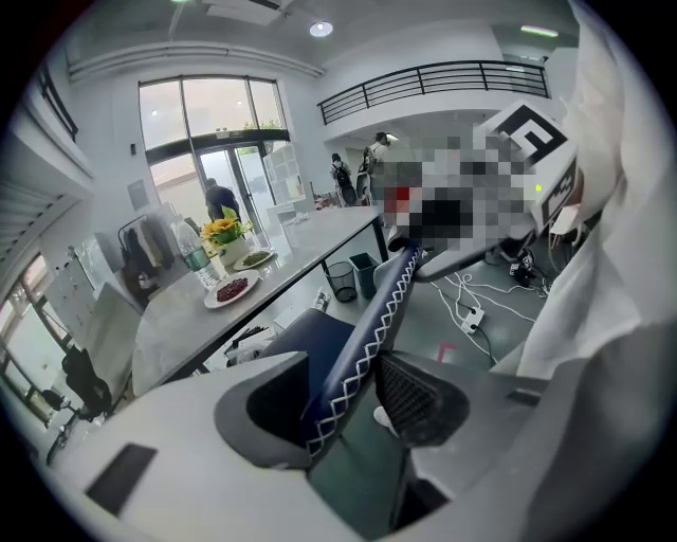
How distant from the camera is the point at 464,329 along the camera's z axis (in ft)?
2.79

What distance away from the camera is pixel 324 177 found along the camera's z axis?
14.672 ft

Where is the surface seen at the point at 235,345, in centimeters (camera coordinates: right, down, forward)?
(-87.0, 58.8, 109.1)

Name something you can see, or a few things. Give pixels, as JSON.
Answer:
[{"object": "stitched backrest", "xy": [365, 323]}]

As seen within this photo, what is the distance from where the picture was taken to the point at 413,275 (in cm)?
15.2

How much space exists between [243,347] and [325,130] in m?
5.94

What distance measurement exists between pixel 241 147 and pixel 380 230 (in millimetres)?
4166

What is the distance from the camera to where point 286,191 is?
324.7 centimetres

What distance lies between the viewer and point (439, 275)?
5.45 inches

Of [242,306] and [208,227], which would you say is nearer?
[242,306]

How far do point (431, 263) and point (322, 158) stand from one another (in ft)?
18.00

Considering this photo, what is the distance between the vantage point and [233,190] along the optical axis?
114.58 inches

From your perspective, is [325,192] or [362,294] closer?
[362,294]

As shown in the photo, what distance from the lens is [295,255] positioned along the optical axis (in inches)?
18.39

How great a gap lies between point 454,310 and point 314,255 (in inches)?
43.41

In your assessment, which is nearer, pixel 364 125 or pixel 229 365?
pixel 229 365

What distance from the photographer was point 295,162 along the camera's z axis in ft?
8.89

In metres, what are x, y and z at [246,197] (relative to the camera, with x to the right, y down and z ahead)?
(-2.231, -1.783, 3.202)
